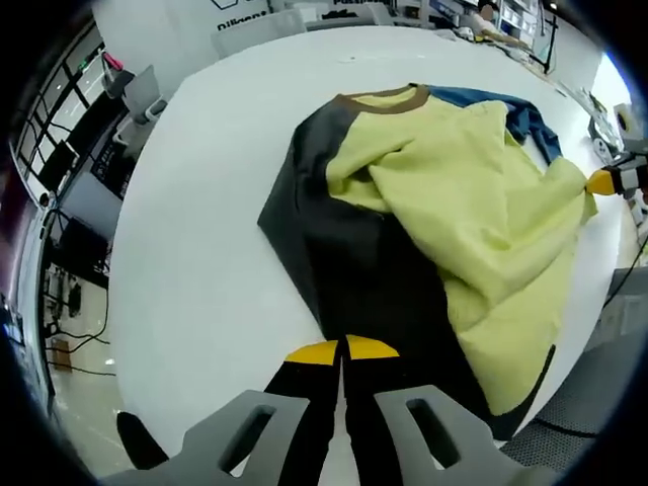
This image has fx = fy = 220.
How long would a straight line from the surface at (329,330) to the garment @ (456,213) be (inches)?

4.1 inches

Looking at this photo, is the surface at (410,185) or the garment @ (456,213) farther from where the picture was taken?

the surface at (410,185)

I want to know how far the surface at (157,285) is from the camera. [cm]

15.6 centimetres

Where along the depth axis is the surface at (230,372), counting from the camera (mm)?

120 millimetres

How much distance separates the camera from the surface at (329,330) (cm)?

11.7 centimetres

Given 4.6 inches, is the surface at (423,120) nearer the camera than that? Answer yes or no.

no

